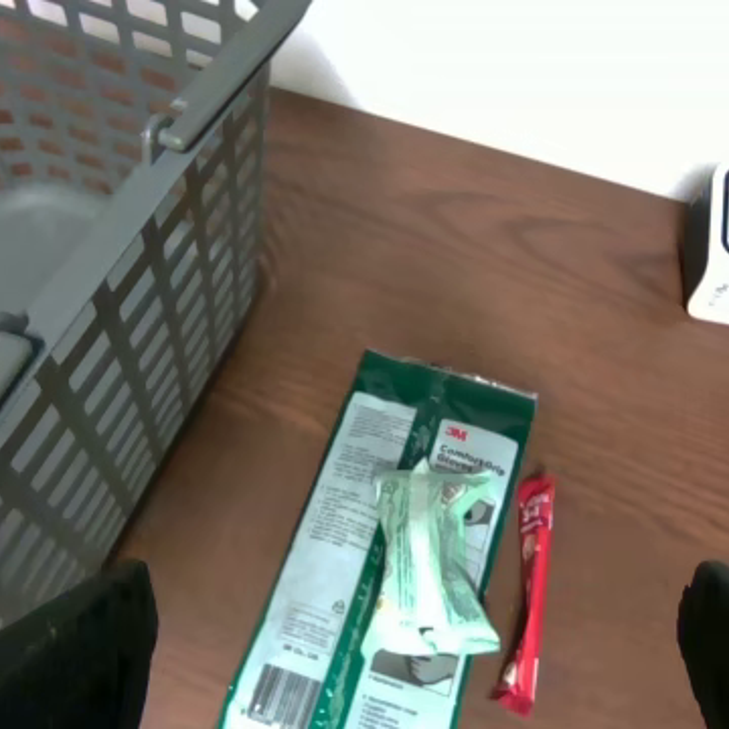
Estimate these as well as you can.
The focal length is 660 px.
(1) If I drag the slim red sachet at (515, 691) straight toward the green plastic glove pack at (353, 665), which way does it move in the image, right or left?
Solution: left
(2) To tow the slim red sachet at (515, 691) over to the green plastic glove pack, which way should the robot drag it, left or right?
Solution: left
